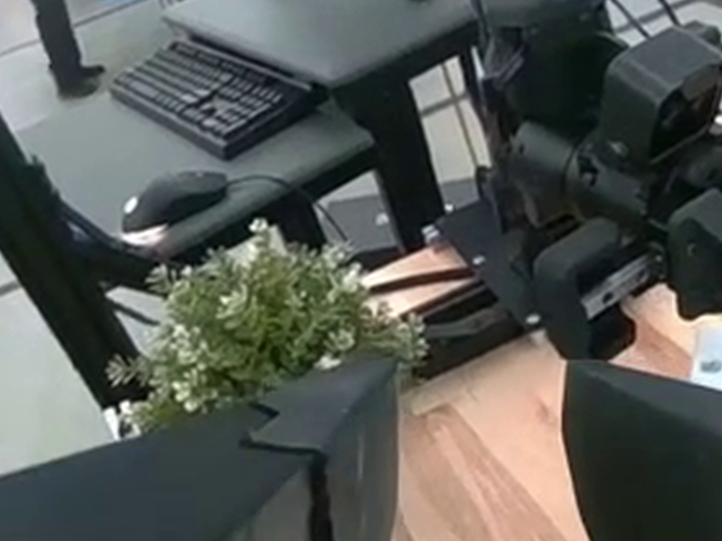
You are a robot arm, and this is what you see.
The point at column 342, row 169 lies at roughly 39 in from the camera.
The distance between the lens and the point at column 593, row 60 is 17 in.
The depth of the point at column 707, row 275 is 14 in.
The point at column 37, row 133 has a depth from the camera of 53 in.
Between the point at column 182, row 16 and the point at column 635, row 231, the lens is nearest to the point at column 635, row 231.
